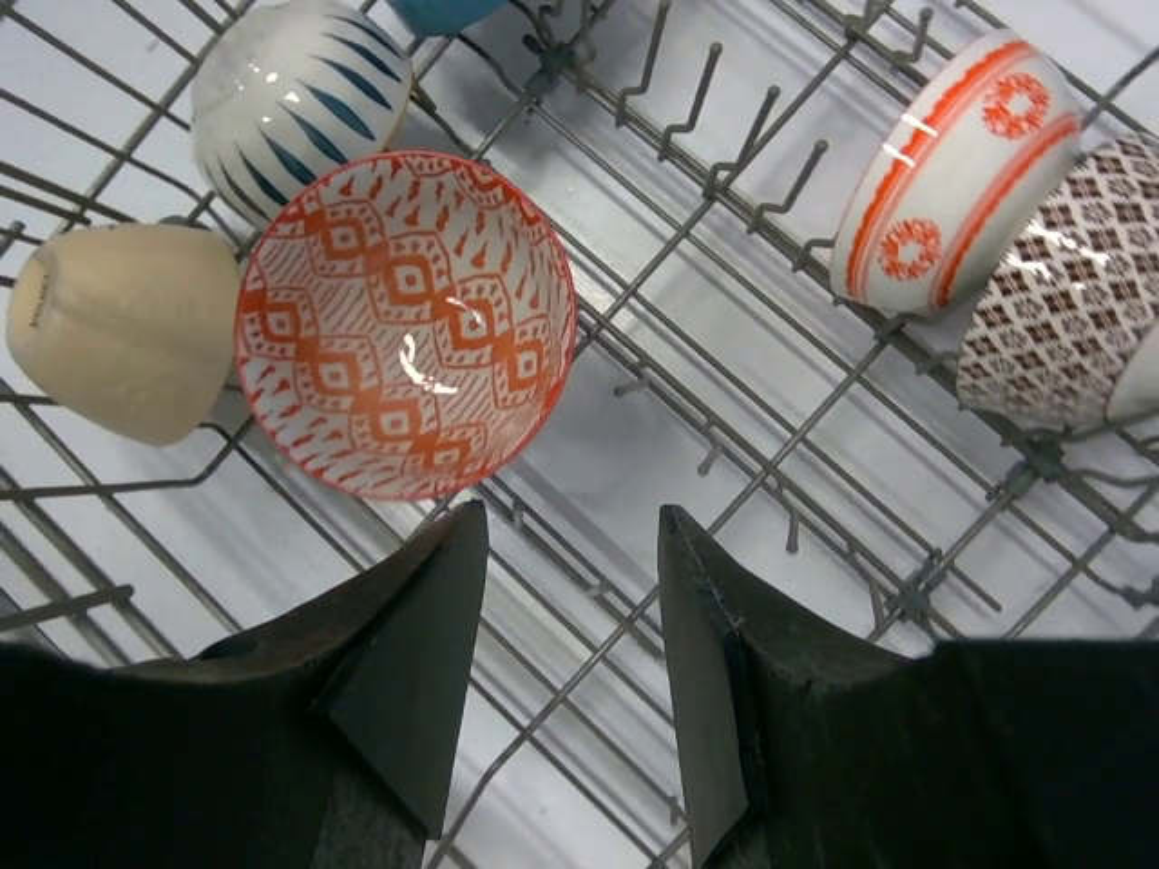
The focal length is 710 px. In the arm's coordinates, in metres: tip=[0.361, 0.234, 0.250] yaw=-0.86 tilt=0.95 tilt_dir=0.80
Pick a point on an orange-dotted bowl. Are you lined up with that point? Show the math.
Orange-dotted bowl: at (951, 167)
Going straight down, the gripper lands at: (641, 496)
Offset right in the image: about 0.115 m
Offset up in the image: about 0.115 m
Image right, in the arm's axes = (cos(yaw), sin(yaw)) = (cos(-0.86), sin(-0.86)) = (0.652, -0.758)
Image up, in the arm's axes = (-sin(yaw), cos(yaw)) = (0.758, 0.652)
Move = offset right * image right + offset up * image up = 0.115 * (0.652, -0.758) + 0.115 * (0.758, 0.652) = (0.162, -0.012) m
New position = tip + move = (0.361, 0.234) + (0.162, -0.012) = (0.523, 0.222) m
Length of the move = sqrt(0.162^2 + (-0.012)^2) = 0.162 m
Lined up (within 0.02 m)? 0.162 >= 0.02, so no
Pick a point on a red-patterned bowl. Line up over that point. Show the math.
Red-patterned bowl: at (408, 326)
Going straight down, the gripper lands at: (641, 496)
Offset right in the image: about -0.085 m
Offset up in the image: about 0.068 m
Image right, in the arm's axes = (cos(yaw), sin(yaw)) = (cos(-0.86), sin(-0.86)) = (0.652, -0.758)
Image up, in the arm's axes = (-sin(yaw), cos(yaw)) = (0.758, 0.652)
Move = offset right * image right + offset up * image up = -0.085 * (0.652, -0.758) + 0.068 * (0.758, 0.652) = (-0.004, 0.109) m
New position = tip + move = (0.361, 0.234) + (-0.004, 0.109) = (0.357, 0.343) m
Length of the move = sqrt((-0.004)^2 + 0.109^2) = 0.109 m
Already lined up (within 0.02 m)? 0.109 >= 0.02, so no
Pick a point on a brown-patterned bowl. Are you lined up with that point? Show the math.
Brown-patterned bowl: at (1069, 292)
Going straight down, the gripper lands at: (641, 496)
Offset right in the image: about 0.152 m
Offset up in the image: about 0.071 m
Image right, in the arm's axes = (cos(yaw), sin(yaw)) = (cos(-0.86), sin(-0.86)) = (0.652, -0.758)
Image up, in the arm's axes = (-sin(yaw), cos(yaw)) = (0.758, 0.652)
Move = offset right * image right + offset up * image up = 0.152 * (0.652, -0.758) + 0.071 * (0.758, 0.652) = (0.153, -0.069) m
New position = tip + move = (0.361, 0.234) + (0.153, -0.069) = (0.514, 0.165) m
Length of the move = sqrt(0.153^2 + (-0.069)^2) = 0.168 m
Lined up (within 0.02 m)? 0.168 >= 0.02, so no
